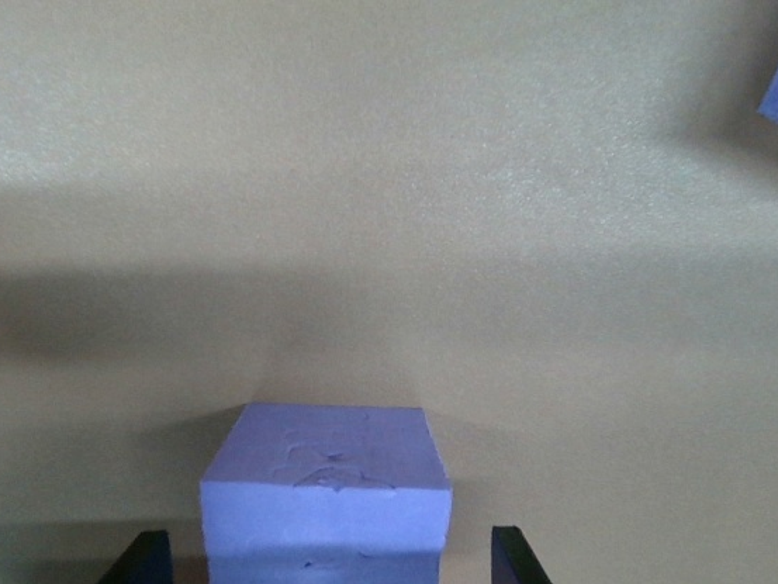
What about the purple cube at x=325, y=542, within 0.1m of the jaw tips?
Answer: yes
